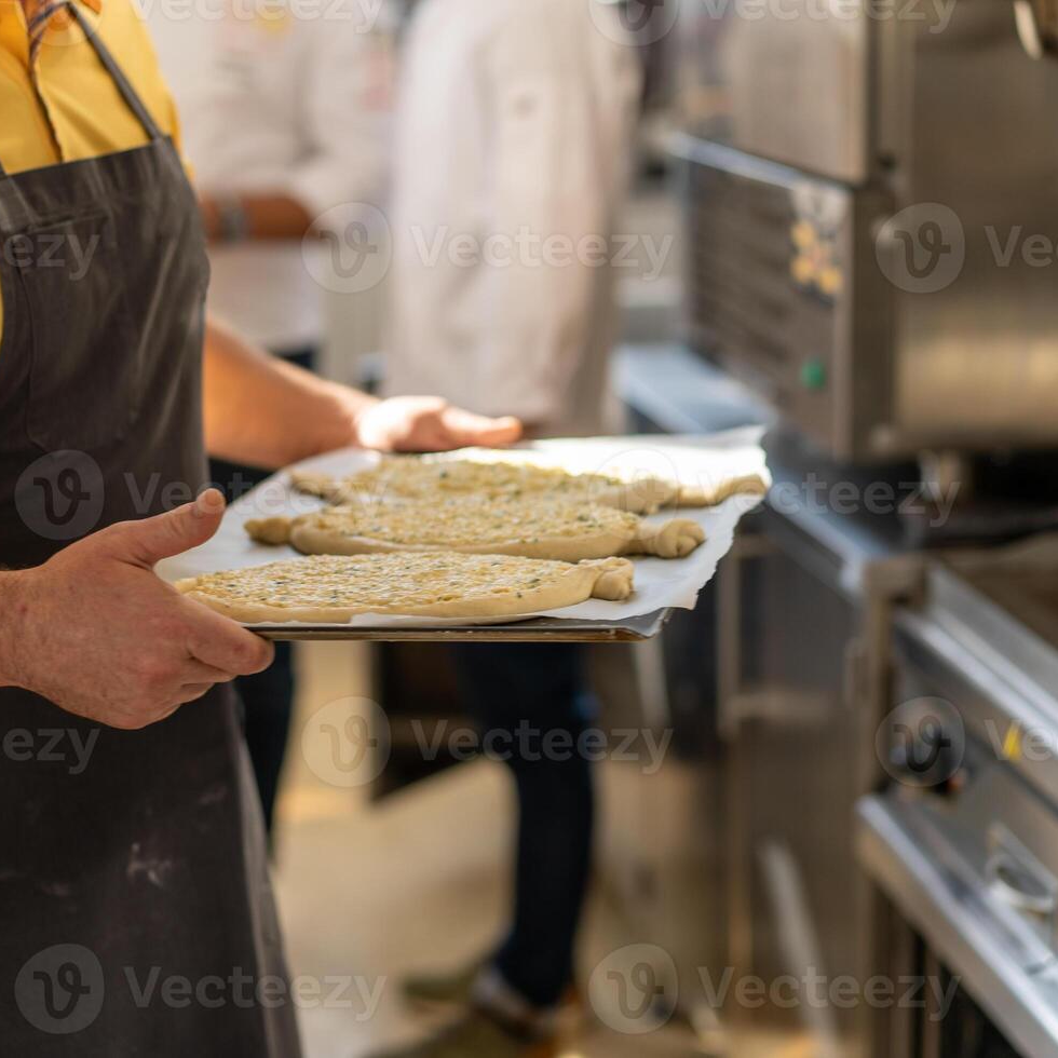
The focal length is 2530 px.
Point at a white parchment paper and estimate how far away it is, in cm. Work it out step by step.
Location: (566, 452)
Edges: (157, 567), (761, 500)
Size in pixels = sqrt((761 - 157)^2 + (567 - 500)^2) = 608 px
Real size ≈ 47.7 cm
Distance from the camera = focal length * real size / size in pixels = 2530 * 47.7 / 608 = 198.5 cm
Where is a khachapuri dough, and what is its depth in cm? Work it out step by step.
Location: (406, 585)
Edges: (174, 585), (634, 582)
Size in pixels = sqrt((634 - 174)^2 + (585 - 582)^2) = 460 px
Real size ≈ 31.3 cm
Distance from the camera = focal length * real size / size in pixels = 2530 * 31.3 / 460 = 172.2 cm
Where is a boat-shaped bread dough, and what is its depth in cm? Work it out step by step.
Location: (519, 483)
Edges: (292, 477), (762, 492)
Size in pixels = sqrt((762 - 292)^2 + (492 - 477)^2) = 470 px
Real size ≈ 37.8 cm
Distance from the camera = focal length * real size / size in pixels = 2530 * 37.8 / 470 = 203.5 cm
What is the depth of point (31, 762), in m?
1.76
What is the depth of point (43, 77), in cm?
177.8
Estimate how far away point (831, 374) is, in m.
2.30
